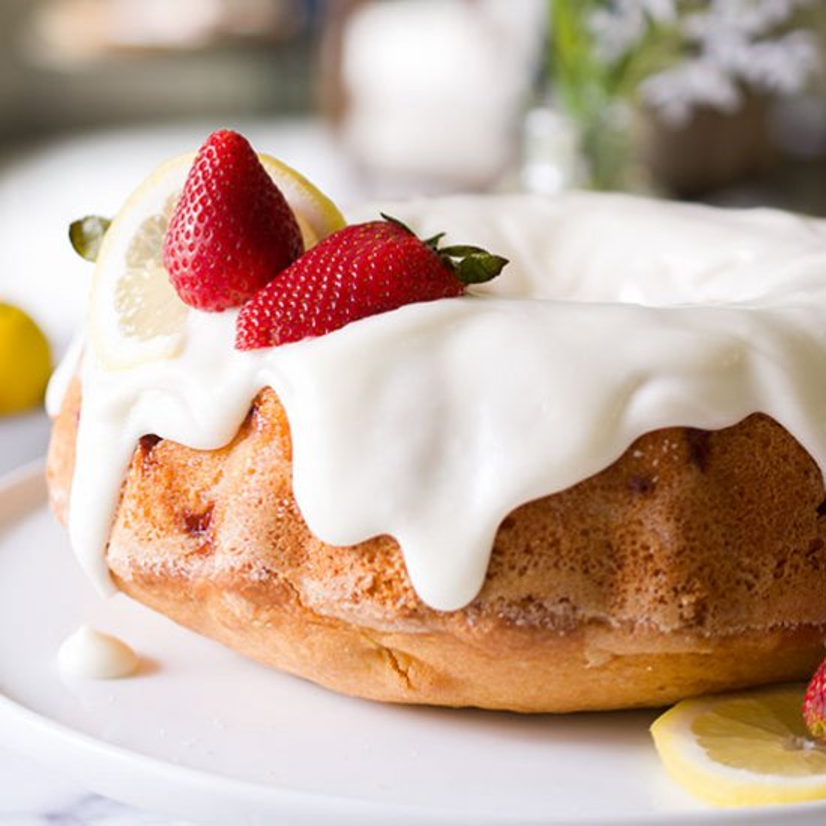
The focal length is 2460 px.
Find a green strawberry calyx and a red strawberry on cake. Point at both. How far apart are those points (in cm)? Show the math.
Green strawberry calyx: pixel (460, 257), depth ≈ 50.1 cm
Red strawberry on cake: pixel (229, 227), depth ≈ 46.0 cm
Gap in the image plane ≈ 4.4 cm
Depth gap = 50.1 - 46.0 = 4.1 cm
Distance = √(gap in the image plane² + depth gap²) = √(4.4² + 4.1²) = 6.0 cm
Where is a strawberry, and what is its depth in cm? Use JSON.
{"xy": [359, 281], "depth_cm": 45.2}
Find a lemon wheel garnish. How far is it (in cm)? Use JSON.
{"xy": [144, 277], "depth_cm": 48.2}
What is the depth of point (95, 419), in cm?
47.5
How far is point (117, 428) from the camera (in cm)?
47.3
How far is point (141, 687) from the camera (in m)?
0.476
